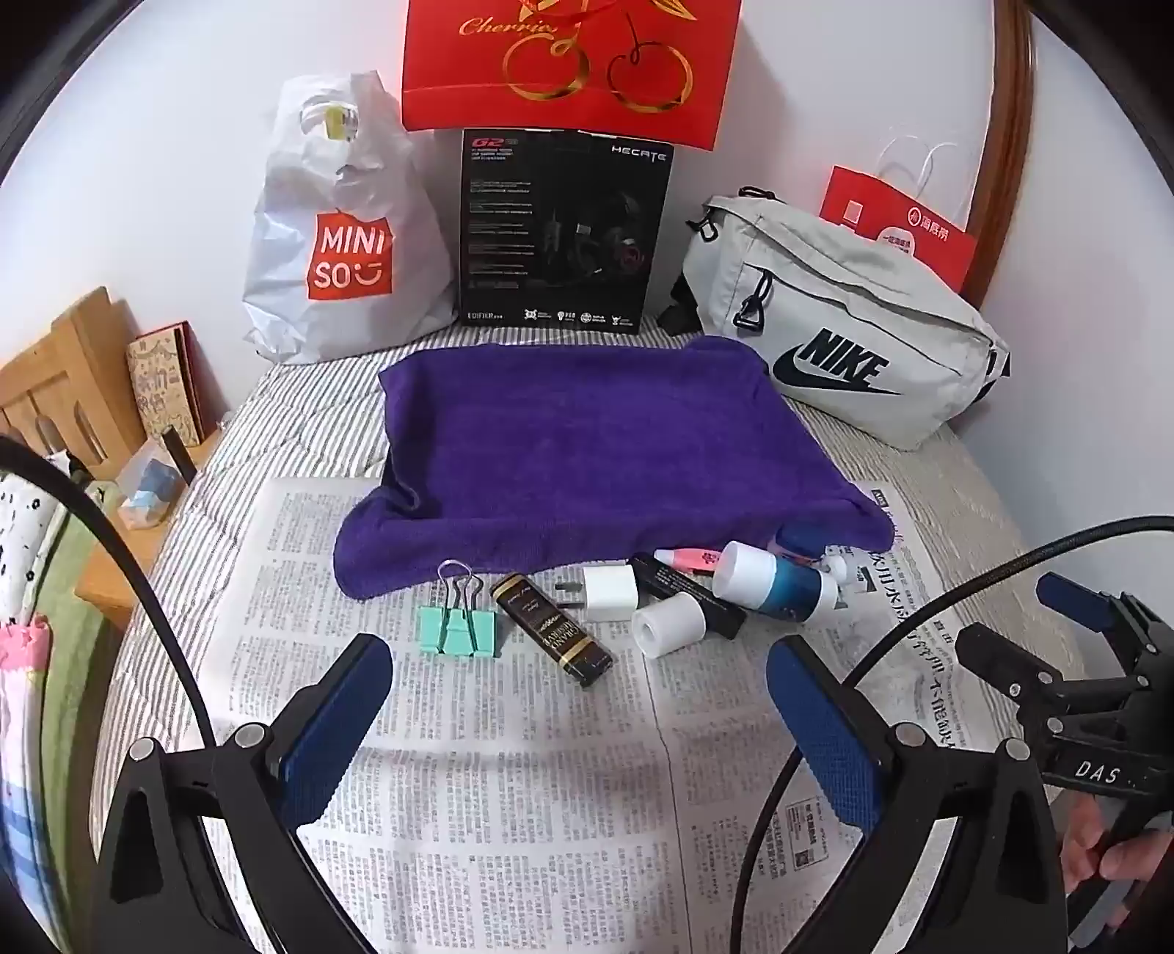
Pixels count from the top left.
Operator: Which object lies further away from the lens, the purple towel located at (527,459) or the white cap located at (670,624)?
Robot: the purple towel
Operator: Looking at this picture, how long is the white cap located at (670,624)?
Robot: 3.9 cm
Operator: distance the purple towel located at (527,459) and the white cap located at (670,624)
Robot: 16.7 cm
